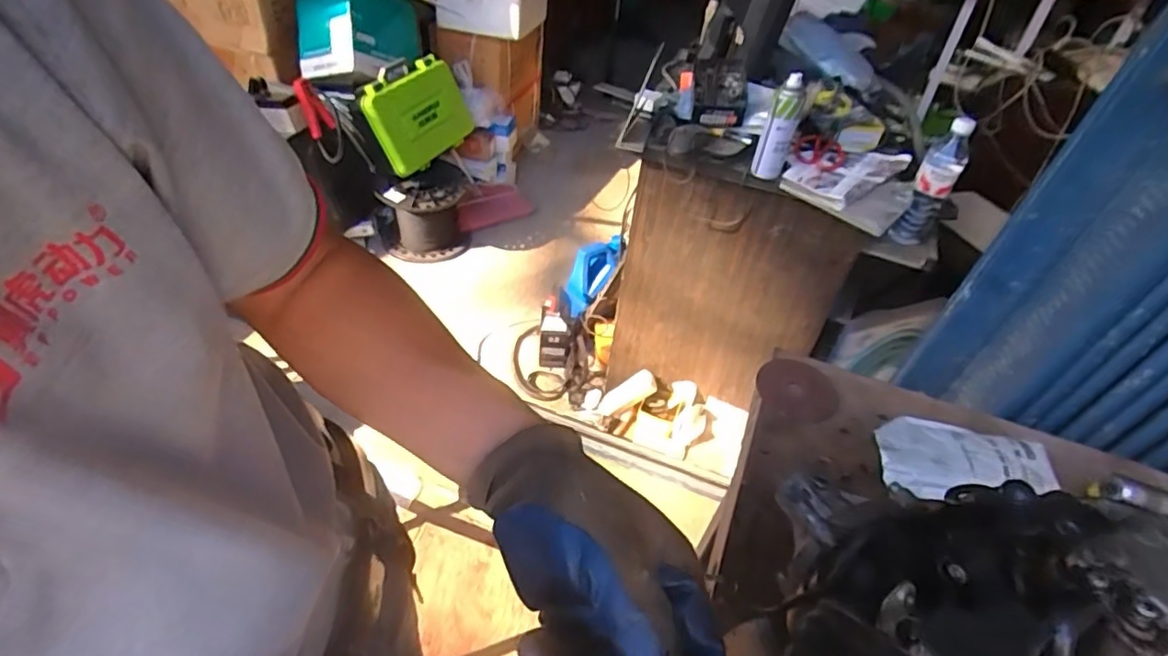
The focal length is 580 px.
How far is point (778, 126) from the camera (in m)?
0.96
